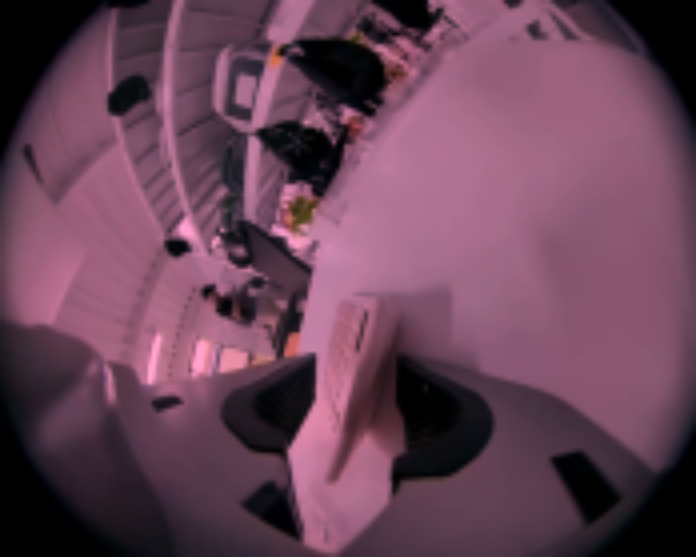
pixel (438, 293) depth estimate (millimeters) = 99
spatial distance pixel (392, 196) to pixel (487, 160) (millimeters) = 130
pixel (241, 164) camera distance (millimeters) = 592
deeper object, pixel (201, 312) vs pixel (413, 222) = pixel (201, 312)
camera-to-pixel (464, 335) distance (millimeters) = 75
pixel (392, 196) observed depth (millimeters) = 201
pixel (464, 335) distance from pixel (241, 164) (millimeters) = 959
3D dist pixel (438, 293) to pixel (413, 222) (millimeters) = 77
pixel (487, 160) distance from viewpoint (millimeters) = 82
